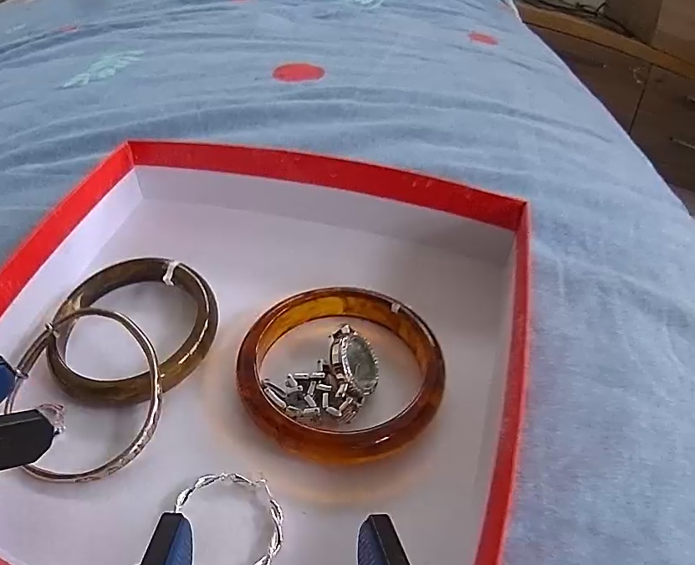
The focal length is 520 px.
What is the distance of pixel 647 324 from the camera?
22.5 centimetres

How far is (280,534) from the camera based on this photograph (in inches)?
5.71

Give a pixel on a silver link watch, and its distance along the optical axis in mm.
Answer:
(339, 377), 178 mm

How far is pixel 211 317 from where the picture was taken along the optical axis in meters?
0.200

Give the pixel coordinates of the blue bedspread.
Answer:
[347, 76]

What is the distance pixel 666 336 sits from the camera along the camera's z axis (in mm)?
223

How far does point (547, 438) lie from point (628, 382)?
0.055 meters

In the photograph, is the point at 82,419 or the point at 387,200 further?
the point at 387,200

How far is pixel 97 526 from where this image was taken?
14.3 centimetres

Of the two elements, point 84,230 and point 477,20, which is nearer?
point 84,230

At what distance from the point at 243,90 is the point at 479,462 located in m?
0.332

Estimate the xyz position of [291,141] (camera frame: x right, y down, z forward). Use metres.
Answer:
(-0.033, -0.091, 0.319)

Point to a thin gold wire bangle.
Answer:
(138, 444)

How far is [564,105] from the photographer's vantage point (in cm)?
44.9

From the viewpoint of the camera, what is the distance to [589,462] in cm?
16.7

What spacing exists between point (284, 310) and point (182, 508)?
0.085 m

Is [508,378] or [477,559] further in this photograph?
[508,378]

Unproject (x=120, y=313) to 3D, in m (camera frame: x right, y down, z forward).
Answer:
(-0.091, 0.010, 0.193)

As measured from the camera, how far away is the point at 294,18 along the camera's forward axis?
0.578 m

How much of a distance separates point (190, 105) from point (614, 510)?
0.364 metres
